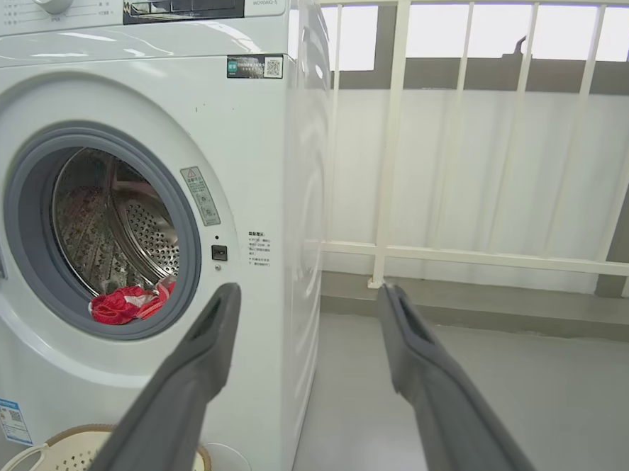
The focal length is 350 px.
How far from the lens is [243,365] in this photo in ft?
1.631

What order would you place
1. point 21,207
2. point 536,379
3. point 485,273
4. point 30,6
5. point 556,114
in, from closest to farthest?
point 30,6 < point 21,207 < point 536,379 < point 556,114 < point 485,273

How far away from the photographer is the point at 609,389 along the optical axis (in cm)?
90.6

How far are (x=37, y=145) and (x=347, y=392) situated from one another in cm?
81.2

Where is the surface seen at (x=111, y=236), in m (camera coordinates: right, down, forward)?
(-0.490, 0.002, 0.807)

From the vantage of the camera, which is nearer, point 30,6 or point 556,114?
point 30,6

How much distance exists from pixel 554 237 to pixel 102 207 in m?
1.430

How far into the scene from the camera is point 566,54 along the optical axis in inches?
43.01

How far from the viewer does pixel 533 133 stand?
117.6cm

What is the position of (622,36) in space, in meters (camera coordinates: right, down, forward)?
(0.906, -0.587, 1.019)

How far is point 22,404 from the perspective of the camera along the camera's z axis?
0.598 meters

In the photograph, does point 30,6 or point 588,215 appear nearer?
point 30,6

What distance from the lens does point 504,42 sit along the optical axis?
1106 millimetres

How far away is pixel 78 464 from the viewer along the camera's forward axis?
548 mm

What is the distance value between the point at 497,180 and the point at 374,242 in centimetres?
47.7

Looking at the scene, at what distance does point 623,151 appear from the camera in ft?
3.655

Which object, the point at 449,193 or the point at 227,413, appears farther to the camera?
the point at 449,193

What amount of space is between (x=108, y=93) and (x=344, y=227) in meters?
1.001

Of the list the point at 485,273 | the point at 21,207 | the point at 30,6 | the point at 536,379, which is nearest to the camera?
the point at 30,6

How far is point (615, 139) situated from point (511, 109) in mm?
324

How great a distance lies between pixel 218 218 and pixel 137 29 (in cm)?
24.7

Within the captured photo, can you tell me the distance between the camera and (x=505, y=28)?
3.589 feet

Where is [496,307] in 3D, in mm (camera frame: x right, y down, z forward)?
(653, 261, 1277)
